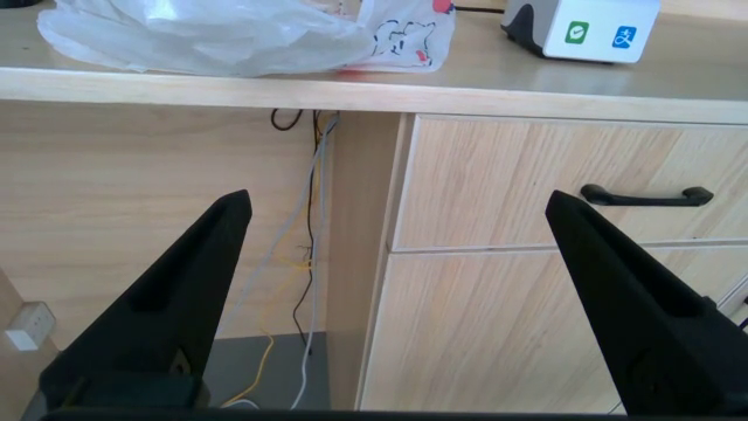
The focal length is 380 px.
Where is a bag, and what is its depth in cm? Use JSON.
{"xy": [216, 36], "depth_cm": 18.1}
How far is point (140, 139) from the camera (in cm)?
72.2
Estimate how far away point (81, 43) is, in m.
0.220
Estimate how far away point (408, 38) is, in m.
0.256
